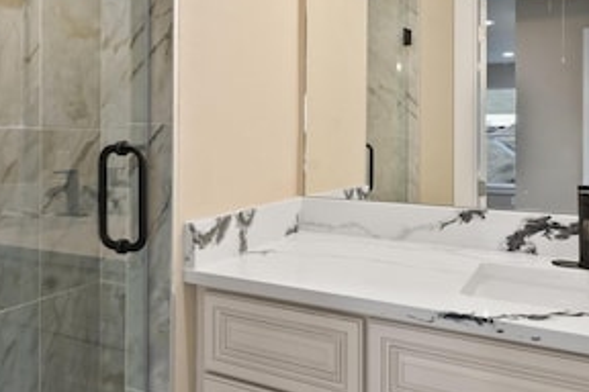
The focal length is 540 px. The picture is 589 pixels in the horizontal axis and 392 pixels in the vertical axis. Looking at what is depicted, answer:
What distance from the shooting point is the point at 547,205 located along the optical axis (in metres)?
1.45

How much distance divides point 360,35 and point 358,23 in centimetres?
4

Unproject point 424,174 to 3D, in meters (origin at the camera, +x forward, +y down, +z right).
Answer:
(1.63, -0.07, 0.39)

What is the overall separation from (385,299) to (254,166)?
2.04 ft

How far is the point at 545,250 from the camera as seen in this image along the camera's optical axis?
1427 millimetres

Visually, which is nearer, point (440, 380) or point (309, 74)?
point (440, 380)

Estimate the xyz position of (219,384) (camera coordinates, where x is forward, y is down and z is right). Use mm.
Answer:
(1249, 416, -167)

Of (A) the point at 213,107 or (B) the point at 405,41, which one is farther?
(B) the point at 405,41

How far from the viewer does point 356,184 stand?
1.71m

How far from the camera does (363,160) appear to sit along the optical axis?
67.1 inches

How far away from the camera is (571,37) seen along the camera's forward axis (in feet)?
4.70

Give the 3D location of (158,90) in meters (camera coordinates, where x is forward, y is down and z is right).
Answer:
(1.22, -0.25, -0.31)

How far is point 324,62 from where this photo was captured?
68.4 inches

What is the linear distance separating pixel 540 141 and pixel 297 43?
79 centimetres

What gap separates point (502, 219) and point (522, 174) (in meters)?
0.14

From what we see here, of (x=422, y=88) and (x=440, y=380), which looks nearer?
(x=440, y=380)

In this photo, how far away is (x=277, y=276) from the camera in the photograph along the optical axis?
3.92 feet

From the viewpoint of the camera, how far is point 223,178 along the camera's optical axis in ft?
4.59

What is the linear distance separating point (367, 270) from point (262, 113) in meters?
0.56

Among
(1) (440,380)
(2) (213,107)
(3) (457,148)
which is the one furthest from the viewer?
(3) (457,148)

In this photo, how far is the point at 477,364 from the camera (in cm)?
96

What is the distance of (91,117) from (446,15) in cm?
106

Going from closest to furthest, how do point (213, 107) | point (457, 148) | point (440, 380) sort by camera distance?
1. point (440, 380)
2. point (213, 107)
3. point (457, 148)
